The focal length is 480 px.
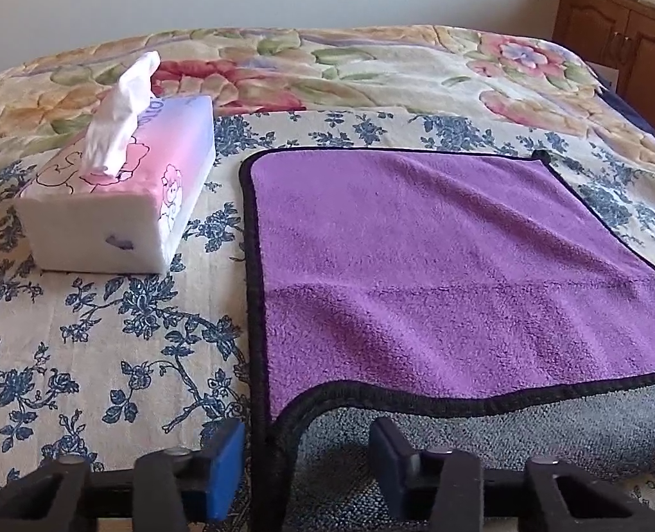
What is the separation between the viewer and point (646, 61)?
113.3cm

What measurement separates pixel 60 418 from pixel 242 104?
43.6 cm

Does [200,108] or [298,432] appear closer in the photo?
[298,432]

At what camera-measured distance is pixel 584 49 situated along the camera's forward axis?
141.0 cm

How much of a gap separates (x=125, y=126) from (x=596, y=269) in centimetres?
29.5

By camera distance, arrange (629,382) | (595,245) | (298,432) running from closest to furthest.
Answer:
(298,432)
(629,382)
(595,245)

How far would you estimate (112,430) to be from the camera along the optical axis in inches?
6.93

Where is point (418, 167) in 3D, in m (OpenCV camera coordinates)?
(0.070, -0.077, 0.363)

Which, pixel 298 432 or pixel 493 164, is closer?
pixel 298 432

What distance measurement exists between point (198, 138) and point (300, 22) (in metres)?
1.325

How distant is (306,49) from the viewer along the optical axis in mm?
705

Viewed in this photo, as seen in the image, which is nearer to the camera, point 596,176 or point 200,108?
point 200,108

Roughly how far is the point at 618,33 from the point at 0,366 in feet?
5.690

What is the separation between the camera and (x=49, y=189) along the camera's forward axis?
0.740 ft

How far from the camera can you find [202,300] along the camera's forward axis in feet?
0.795

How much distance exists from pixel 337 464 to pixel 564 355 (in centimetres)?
14.3

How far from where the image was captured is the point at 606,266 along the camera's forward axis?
0.908 feet

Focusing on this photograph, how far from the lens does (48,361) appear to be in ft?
0.658

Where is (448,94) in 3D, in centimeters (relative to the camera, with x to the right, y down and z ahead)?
(16.2, -23.3, 60.2)

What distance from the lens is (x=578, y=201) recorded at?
363 millimetres

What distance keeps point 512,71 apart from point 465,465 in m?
0.828

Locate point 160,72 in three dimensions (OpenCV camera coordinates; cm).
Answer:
(-23.1, -28.1, 61.2)

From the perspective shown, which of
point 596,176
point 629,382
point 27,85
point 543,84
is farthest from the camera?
point 543,84
